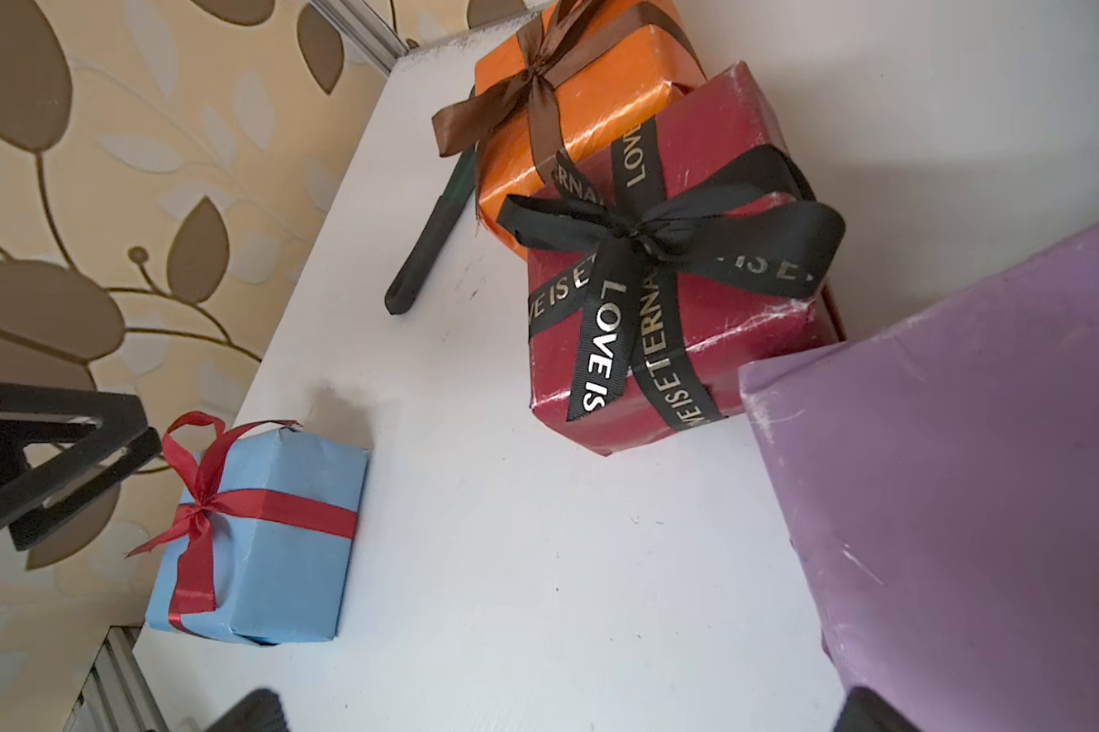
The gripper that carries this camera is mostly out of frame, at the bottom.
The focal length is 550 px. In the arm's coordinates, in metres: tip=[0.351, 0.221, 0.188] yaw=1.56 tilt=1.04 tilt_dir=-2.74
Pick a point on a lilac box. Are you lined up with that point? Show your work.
Lilac box: at (1032, 479)
Going straight down, the gripper lands at: (802, 707)
Gap right in the picture ≈ 0.085 m
Gap up in the picture ≈ 0.053 m
Picture right, in the arm's axes = (cos(yaw), sin(yaw)) = (cos(1.56), sin(1.56)) = (0.011, 1.000)
Picture up, in the arm's axes = (-sin(yaw), cos(yaw)) = (-1.000, 0.011)
Move = gap right * picture right + gap up * picture up = 0.085 * (0.011, 1.000) + 0.053 * (-1.000, 0.011) = (-0.052, 0.086) m
Target = tip + move = (0.351, 0.221) + (-0.052, 0.086) = (0.299, 0.307) m
Length of the move = sqrt((-0.052)^2 + 0.086^2) = 0.100 m
Lined up (within 0.02 m)? 0.100 >= 0.02, so no
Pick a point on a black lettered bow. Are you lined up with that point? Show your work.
Black lettered bow: at (657, 233)
Going straight down, the gripper lands at: (802, 707)
Gap right in the picture ≈ -0.011 m
Gap up in the picture ≈ 0.177 m
Picture right, in the arm's axes = (cos(yaw), sin(yaw)) = (cos(1.56), sin(1.56)) = (0.011, 1.000)
Picture up, in the arm's axes = (-sin(yaw), cos(yaw)) = (-1.000, 0.011)
Move = gap right * picture right + gap up * picture up = -0.011 * (0.011, 1.000) + 0.177 * (-1.000, 0.011) = (-0.177, -0.009) m
Target = tip + move = (0.351, 0.221) + (-0.177, -0.009) = (0.174, 0.212) m
Length of the move = sqrt((-0.177)^2 + (-0.009)^2) = 0.177 m
Lined up (within 0.02 m)? 0.177 >= 0.02, so no
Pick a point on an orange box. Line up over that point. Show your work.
Orange box: at (605, 93)
Going straight down, the gripper lands at: (802, 707)
Gap right in the picture ≈ -0.034 m
Gap up in the picture ≈ 0.281 m
Picture right, in the arm's axes = (cos(yaw), sin(yaw)) = (cos(1.56), sin(1.56)) = (0.011, 1.000)
Picture up, in the arm's axes = (-sin(yaw), cos(yaw)) = (-1.000, 0.011)
Move = gap right * picture right + gap up * picture up = -0.034 * (0.011, 1.000) + 0.281 * (-1.000, 0.011) = (-0.281, -0.031) m
Target = tip + move = (0.351, 0.221) + (-0.281, -0.031) = (0.070, 0.190) m
Length of the move = sqrt((-0.281)^2 + (-0.031)^2) = 0.283 m
Lined up already (within 0.02 m)? 0.283 >= 0.02, so no
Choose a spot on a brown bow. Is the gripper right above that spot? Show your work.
Brown bow: at (539, 68)
Going straight down, the gripper lands at: (802, 707)
Gap right in the picture ≈ -0.076 m
Gap up in the picture ≈ 0.328 m
Picture right, in the arm's axes = (cos(yaw), sin(yaw)) = (cos(1.56), sin(1.56)) = (0.011, 1.000)
Picture up, in the arm's axes = (-sin(yaw), cos(yaw)) = (-1.000, 0.011)
Move = gap right * picture right + gap up * picture up = -0.076 * (0.011, 1.000) + 0.328 * (-1.000, 0.011) = (-0.329, -0.072) m
Target = tip + move = (0.351, 0.221) + (-0.329, -0.072) = (0.022, 0.149) m
Length of the move = sqrt((-0.329)^2 + (-0.072)^2) = 0.337 m
Lined up (within 0.02 m)? 0.337 >= 0.02, so no
